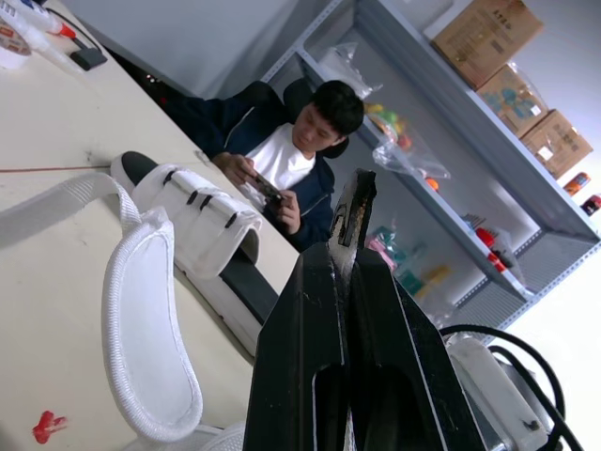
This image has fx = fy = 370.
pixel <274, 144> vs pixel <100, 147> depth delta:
86 cm
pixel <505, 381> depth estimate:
16 cm
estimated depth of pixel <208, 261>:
31 cm
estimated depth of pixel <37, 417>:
15 cm
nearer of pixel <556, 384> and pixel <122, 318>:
pixel <122, 318>
